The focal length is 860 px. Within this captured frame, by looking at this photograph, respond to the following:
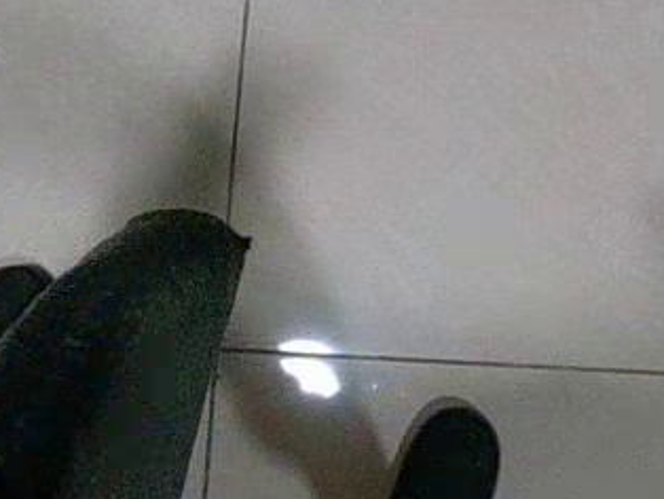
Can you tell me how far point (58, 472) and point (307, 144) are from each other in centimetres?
60.1

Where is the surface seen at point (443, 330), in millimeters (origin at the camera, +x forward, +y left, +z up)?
(632, -82, -59)

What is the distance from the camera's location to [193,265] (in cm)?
9.2

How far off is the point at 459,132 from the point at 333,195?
0.354 feet

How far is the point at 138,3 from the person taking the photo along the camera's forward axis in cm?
69.2

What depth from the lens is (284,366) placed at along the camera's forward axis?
2.159ft

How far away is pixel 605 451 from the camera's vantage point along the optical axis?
0.61m

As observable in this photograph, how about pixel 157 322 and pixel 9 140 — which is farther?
pixel 9 140

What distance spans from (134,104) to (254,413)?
25.7 centimetres

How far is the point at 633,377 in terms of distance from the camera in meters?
0.60

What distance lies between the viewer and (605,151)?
0.62 meters

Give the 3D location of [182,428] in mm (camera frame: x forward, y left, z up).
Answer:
(94, 15, -18)

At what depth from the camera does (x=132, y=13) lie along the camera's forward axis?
69.2cm

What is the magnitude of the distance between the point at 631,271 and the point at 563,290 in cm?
5.2

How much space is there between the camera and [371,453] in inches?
25.31

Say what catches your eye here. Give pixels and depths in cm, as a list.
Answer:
- tiled floor (616, 81): 61.9 cm

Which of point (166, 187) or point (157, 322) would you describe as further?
point (166, 187)
